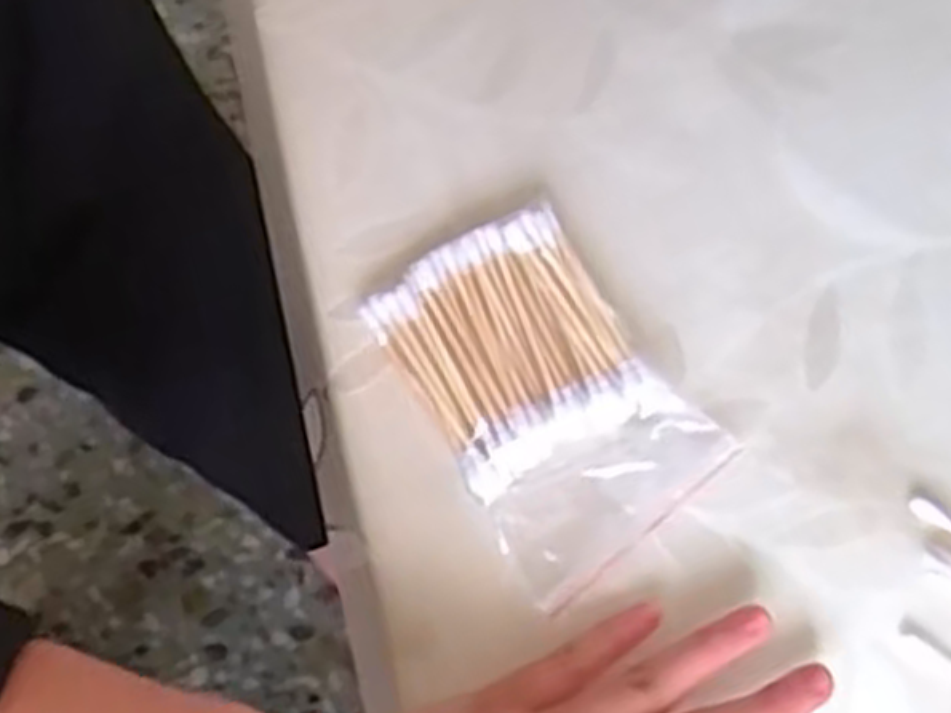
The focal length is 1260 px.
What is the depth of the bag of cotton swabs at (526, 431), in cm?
38.6
